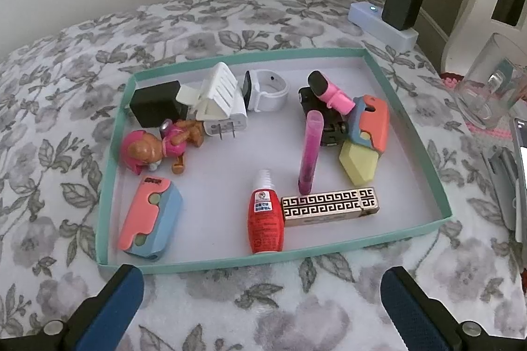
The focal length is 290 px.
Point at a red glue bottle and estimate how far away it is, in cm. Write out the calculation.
Pixel: (265, 223)
Edge pixels: (247, 211), (282, 211)
Span in pixels = 282 - 247 = 35 px
Physical span ~ 2.7 cm
Distance from the camera = focal length * physical span / span in pixels = 290 * 2.7 / 35 = 22.4 cm
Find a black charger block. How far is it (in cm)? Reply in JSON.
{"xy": [155, 102], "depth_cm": 26.3}
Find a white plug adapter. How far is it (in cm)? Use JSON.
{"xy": [226, 126], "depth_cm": 27.3}
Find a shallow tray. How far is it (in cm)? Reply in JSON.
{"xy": [414, 141], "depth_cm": 25.0}
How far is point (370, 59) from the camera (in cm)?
30.6
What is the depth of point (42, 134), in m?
0.310
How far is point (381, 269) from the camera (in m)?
0.213
